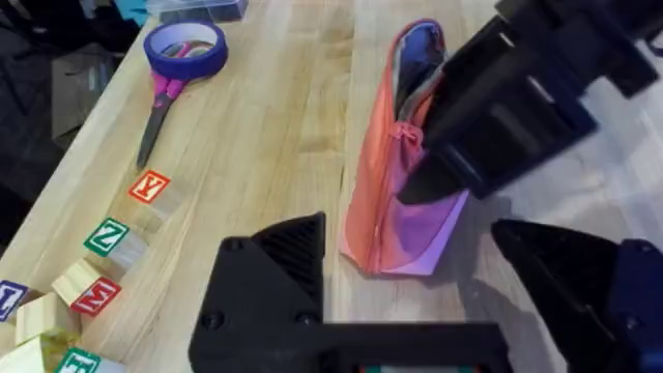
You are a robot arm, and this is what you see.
**Could you tell me how far apart the point at (510, 340) and the point at (322, 107) really are?**
28.1 centimeters

**Could you tell me how far apart the point at (597, 107) and the point at (157, 283) really are?**
43.8 centimeters

**Could you tell me how far apart the point at (150, 179) and the point at (554, 283) really are?**
32.3 centimeters

**Guess how far the point at (597, 107) is from the lens.**
36.6 centimeters

